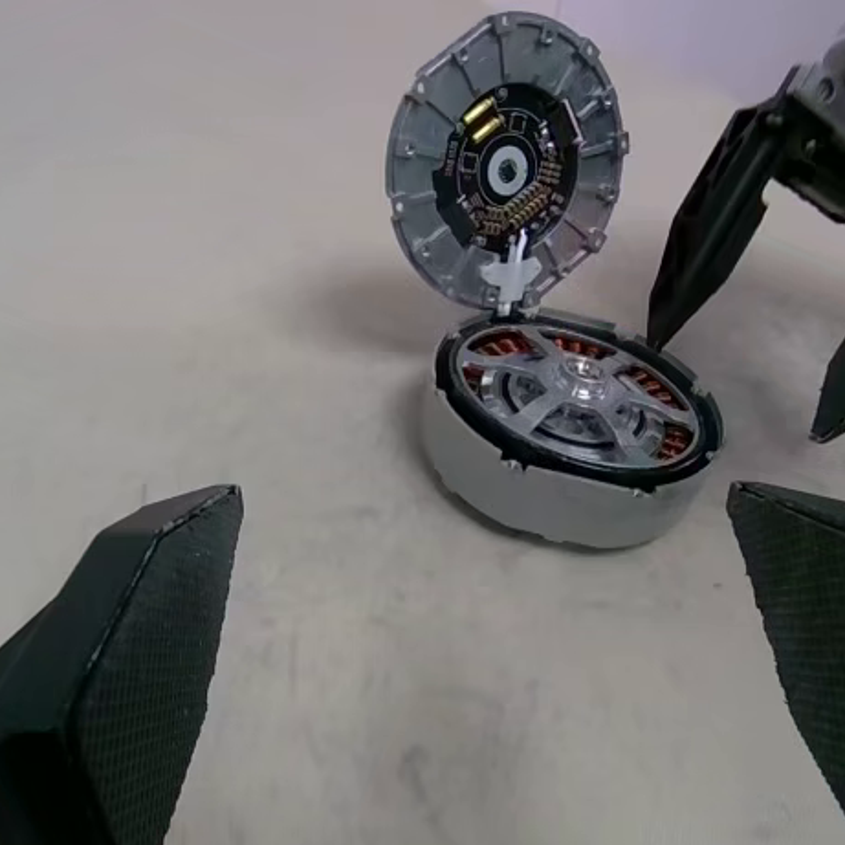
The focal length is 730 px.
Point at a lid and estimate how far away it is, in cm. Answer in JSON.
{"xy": [508, 142], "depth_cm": 21.9}
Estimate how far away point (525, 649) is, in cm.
18.2
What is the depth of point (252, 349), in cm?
25.4
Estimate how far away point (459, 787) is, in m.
0.153
